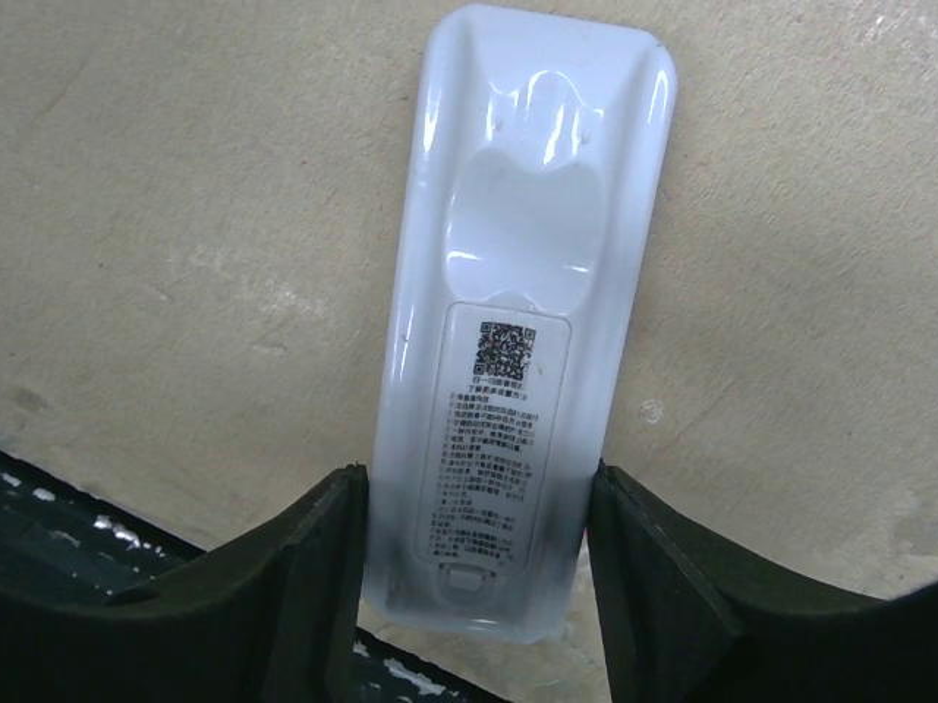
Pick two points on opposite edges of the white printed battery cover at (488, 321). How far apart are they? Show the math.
Physical span ~ 4.8 cm
Edges: (392, 306), (622, 344)
Span in pixels = sqrt((622 - 392)**2 + (344 - 306)**2) = 233 px
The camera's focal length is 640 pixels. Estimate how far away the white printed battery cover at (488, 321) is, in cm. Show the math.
Distance from the camera = focal length * physical span / span in pixels = 640 * 4.8 / 233 = 13.2 cm
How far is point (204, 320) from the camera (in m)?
0.159
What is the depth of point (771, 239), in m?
0.147
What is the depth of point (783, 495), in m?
0.164
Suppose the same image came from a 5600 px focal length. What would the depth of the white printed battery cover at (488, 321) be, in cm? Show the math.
Distance from the camera = focal length * physical span / span in pixels = 5600 * 4.8 / 233 = 115.4 cm
